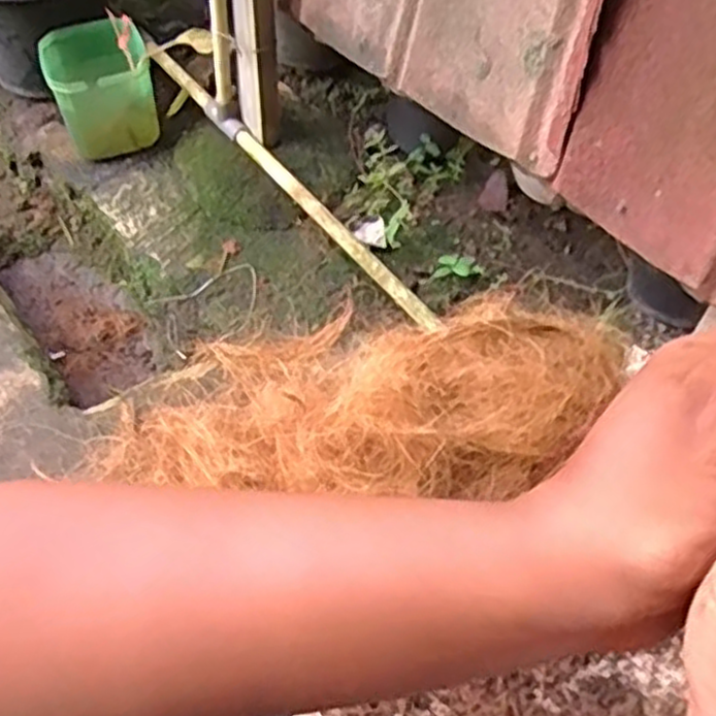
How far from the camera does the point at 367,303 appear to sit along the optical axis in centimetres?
102.4

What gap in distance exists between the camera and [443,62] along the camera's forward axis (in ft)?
2.742

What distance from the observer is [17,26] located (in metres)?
1.183

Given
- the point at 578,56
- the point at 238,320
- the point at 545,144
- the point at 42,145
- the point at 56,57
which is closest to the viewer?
the point at 578,56

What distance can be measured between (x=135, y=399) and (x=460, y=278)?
43.9 centimetres

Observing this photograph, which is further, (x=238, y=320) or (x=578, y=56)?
(x=238, y=320)

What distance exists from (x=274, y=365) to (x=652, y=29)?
20.53 inches

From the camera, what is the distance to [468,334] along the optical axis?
0.799 m

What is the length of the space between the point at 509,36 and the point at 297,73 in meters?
0.538

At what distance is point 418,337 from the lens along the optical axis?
2.678ft

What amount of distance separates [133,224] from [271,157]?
0.725ft

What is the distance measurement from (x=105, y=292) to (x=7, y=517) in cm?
98.2

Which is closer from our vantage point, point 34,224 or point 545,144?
point 545,144

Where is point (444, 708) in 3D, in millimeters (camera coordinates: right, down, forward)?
(75, 310, 729)

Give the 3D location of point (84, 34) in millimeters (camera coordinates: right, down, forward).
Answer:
(-395, -468, 1098)

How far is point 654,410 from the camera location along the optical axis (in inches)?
10.07

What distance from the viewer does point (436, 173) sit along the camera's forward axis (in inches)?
44.70

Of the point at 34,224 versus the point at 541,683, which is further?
the point at 34,224

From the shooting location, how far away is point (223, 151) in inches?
44.49

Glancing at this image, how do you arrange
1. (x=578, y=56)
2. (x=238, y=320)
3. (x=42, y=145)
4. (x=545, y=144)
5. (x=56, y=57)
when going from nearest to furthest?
1. (x=578, y=56)
2. (x=545, y=144)
3. (x=238, y=320)
4. (x=56, y=57)
5. (x=42, y=145)

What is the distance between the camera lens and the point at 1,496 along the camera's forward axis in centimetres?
28.2

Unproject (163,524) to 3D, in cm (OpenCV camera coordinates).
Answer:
(-6.7, 5.7, 27.2)

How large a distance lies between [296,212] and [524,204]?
1.061 feet
